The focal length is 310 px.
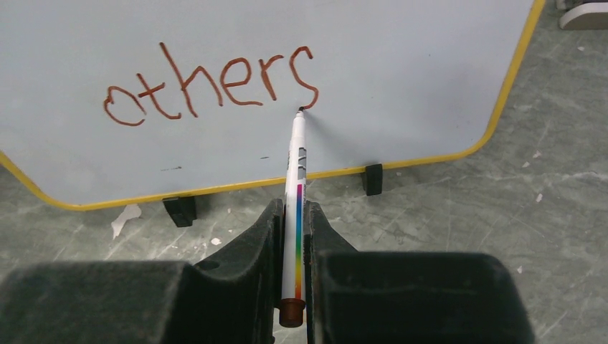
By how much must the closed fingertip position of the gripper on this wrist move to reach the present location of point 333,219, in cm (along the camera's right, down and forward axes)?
(2.7, 2.4, 12.4)

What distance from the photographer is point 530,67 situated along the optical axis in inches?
11.56

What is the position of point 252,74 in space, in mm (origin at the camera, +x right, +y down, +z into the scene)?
(-34, -56, 181)

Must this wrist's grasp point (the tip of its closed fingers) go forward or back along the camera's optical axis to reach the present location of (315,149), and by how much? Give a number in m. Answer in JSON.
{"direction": "forward", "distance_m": 0.074}

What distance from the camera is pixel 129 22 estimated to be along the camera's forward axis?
0.158m

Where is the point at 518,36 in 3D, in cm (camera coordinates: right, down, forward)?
(12.2, -7.9, 18.1)

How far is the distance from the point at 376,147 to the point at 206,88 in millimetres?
124

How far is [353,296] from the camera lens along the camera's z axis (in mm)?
32

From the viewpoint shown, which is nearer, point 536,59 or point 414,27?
point 414,27

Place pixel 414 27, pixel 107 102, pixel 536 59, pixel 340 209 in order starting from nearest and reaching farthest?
1. pixel 414 27
2. pixel 107 102
3. pixel 340 209
4. pixel 536 59

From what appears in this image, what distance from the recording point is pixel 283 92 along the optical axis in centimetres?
18.9

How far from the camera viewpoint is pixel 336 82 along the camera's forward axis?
18.7cm

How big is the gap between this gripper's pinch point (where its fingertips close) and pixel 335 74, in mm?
85

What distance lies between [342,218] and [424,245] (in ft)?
0.246

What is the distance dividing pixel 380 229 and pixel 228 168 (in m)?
0.139

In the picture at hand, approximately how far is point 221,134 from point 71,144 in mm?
102

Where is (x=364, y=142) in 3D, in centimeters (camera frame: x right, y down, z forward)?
(3.9, -2.0, 22.4)

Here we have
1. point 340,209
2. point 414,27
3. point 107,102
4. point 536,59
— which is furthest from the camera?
point 536,59

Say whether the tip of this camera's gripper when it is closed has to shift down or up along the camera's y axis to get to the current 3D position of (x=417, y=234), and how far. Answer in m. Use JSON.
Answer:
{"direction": "down", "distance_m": 0.038}

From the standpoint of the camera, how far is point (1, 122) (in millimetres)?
192

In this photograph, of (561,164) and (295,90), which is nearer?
(295,90)

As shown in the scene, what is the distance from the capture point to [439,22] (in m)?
0.170

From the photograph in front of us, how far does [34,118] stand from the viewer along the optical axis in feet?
0.634

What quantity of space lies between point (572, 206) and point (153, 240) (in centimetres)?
37.4

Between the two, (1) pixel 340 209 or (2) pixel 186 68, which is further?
(1) pixel 340 209

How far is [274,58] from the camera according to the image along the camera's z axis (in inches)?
6.84

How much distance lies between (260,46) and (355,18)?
0.052m
